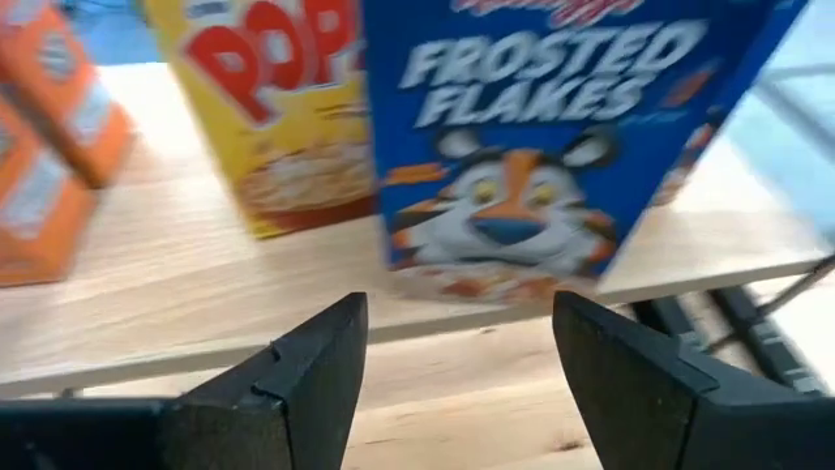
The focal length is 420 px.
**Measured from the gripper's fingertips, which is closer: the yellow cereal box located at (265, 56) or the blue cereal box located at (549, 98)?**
The blue cereal box.

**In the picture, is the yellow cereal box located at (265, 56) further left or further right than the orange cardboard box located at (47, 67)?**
Right.

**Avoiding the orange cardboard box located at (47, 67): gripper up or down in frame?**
Down.

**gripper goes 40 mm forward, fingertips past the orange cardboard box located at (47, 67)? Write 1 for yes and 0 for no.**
0

